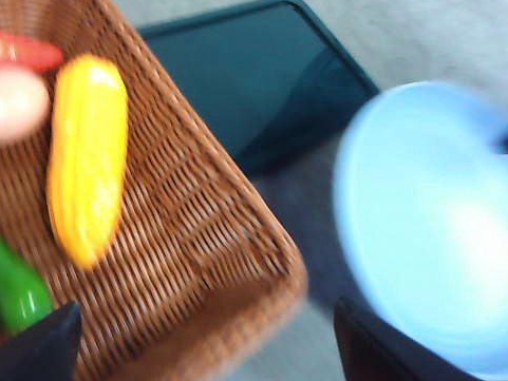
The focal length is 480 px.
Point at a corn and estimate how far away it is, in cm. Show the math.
Location: (88, 158)
Endpoints: (50, 158), (124, 165)
Span in pixels = √((124 − 50)² + (165 − 158)²) = 74 px
Actual span ≈ 4.4 cm
Depth = focal length × actual span / span in pixels = 480 × 4.4 / 74 = 28.5 cm
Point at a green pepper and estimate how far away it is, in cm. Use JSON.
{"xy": [13, 291], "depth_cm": 24.5}
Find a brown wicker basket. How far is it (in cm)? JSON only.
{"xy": [200, 274], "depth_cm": 31.9}
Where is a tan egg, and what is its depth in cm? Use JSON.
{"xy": [1, 103], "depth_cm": 29.1}
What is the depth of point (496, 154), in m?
0.378
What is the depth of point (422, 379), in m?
0.082
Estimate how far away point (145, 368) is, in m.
0.255
